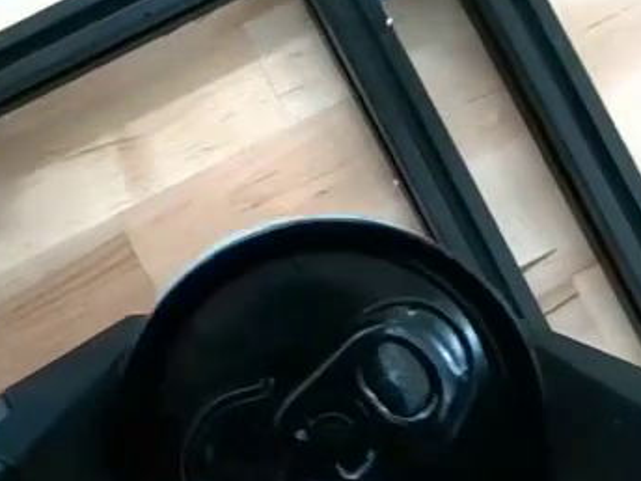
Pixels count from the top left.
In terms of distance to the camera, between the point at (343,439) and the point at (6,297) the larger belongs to the point at (6,297).
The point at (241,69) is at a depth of 231 mm.
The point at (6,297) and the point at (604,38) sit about 247 mm from each other.
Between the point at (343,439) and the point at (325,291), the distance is 19 mm.
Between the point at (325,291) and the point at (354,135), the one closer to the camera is the point at (325,291).
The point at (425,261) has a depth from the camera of 84 mm.
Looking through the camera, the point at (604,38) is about 234 mm away.
